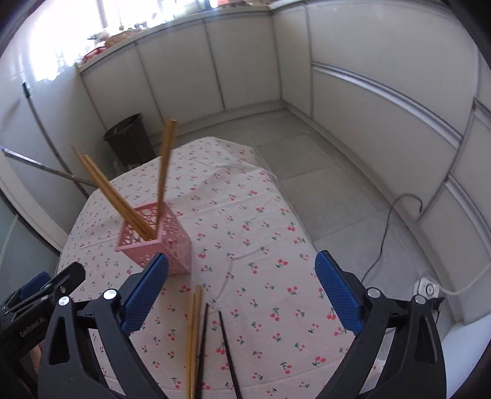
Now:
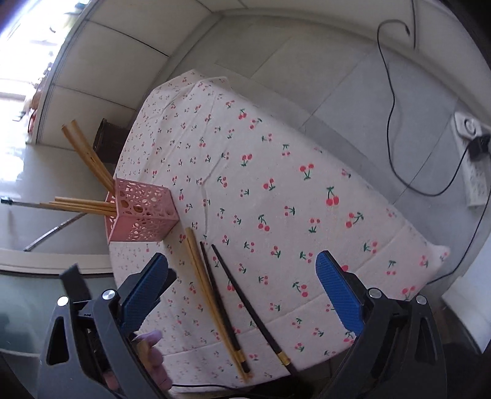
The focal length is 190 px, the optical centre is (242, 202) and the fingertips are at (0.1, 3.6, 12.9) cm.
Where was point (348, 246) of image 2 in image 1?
[331, 347]
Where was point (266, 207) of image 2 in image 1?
[283, 304]
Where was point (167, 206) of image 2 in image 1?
[186, 254]
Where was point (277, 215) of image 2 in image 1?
[289, 313]
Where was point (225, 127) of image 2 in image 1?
[273, 228]
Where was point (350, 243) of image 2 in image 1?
[333, 346]
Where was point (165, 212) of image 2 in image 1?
[185, 260]
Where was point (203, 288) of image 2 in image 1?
[189, 341]
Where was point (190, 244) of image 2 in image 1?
[195, 300]
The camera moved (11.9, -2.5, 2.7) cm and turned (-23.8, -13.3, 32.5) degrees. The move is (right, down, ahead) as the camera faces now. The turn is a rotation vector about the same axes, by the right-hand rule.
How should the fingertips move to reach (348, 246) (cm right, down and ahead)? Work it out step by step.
In image 1: (331, 347)
Lens distortion: too large to triangulate
Depth ≈ 14.4 cm
Right of the camera ≈ 9.3 cm
Down from the camera ≈ 3.8 cm
From the fingertips = (right, down, depth) − fingertips = (9.3, 3.8, 14.4) − (0.1, 3.6, 12.9) = (9.2, 0.2, 1.5) cm
Between the fingers? no
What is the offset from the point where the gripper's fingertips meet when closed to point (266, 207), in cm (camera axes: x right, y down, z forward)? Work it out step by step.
In image 1: (283, 304)
Lens distortion: too large to triangulate
Depth ≈ 19.7 cm
Right of the camera = (x − centre x) × depth / focal length = (266 − 242) × 19.7 / 190 = 2.5 cm
Down from the camera = (y − centre y) × depth / focal length = (207 − 202) × 19.7 / 190 = 0.5 cm
From the fingertips = (right, down, depth) − fingertips = (2.5, 0.5, 19.7) − (0.1, 3.6, 12.9) = (2.4, -3.1, 6.8) cm
Between the fingers? no
